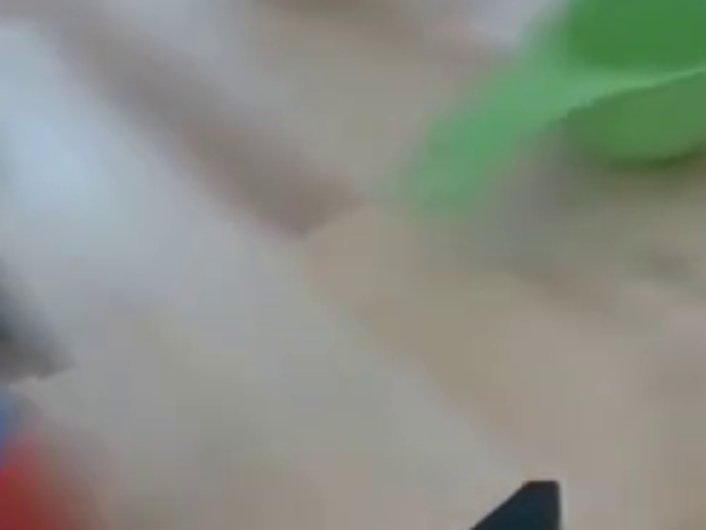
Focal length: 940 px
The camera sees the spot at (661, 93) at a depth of 29 centimetres.
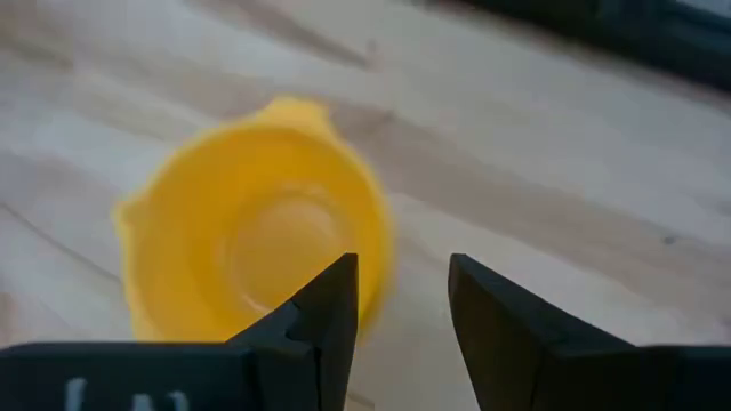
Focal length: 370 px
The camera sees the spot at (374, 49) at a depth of 17 centimetres.
